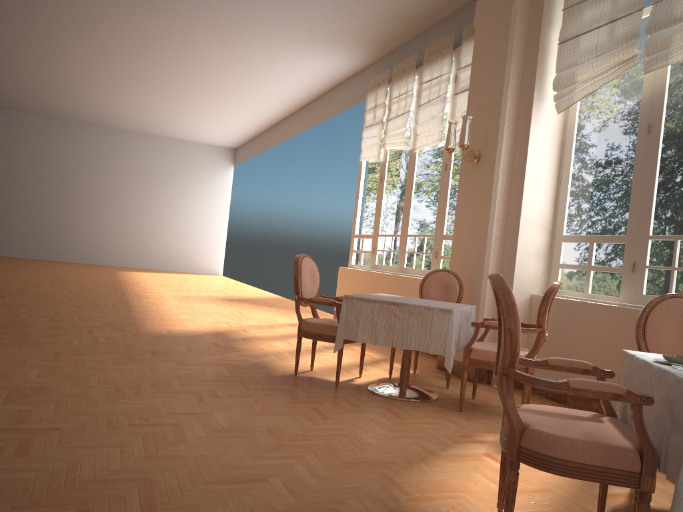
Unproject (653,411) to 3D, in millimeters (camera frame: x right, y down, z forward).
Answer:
(1021, 485, 1932)

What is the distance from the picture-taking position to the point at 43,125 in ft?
54.1

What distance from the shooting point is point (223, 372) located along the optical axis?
4.35 meters

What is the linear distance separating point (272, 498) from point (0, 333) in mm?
3750

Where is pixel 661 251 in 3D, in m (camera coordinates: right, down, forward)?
(2.18, -0.08, 4.03)

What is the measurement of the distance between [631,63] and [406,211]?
3610 millimetres

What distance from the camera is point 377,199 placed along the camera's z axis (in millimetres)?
8303

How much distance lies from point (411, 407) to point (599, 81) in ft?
9.10

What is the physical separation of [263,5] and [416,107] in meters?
2.32

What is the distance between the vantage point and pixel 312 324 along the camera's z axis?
14.3ft

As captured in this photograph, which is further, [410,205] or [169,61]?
[169,61]

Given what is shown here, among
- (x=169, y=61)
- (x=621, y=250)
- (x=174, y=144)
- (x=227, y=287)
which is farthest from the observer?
(x=174, y=144)

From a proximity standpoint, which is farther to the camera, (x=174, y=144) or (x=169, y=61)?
(x=174, y=144)

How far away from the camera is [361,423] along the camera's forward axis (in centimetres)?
337

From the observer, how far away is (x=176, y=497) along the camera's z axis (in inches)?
84.4

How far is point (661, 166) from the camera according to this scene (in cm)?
409

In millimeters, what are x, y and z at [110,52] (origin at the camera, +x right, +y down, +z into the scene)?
(-3932, -3589, 10062)

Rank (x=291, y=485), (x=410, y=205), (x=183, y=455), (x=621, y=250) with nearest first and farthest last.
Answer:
(x=291, y=485) < (x=183, y=455) < (x=621, y=250) < (x=410, y=205)

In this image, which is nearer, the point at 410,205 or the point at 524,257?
the point at 524,257

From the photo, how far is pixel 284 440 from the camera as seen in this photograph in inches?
115

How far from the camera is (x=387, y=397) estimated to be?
4.09 m

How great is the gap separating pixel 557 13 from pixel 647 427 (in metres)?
4.01

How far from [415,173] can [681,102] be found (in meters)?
3.63
